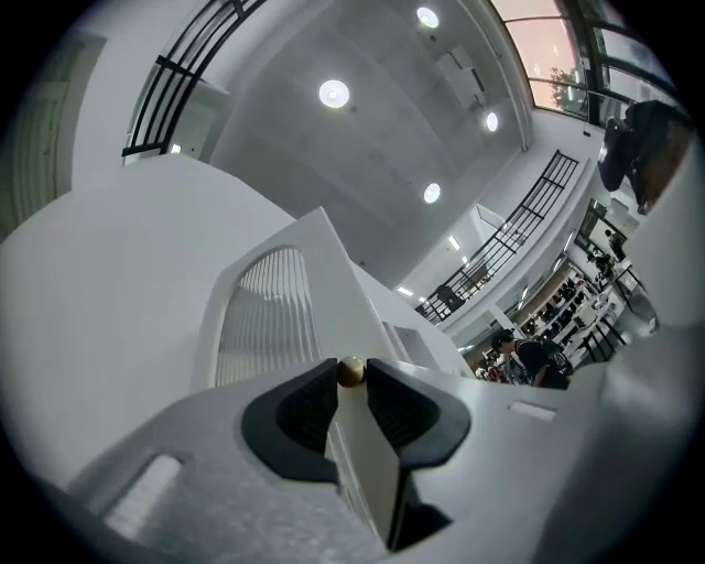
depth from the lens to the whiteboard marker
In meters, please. can't see any whiteboard marker
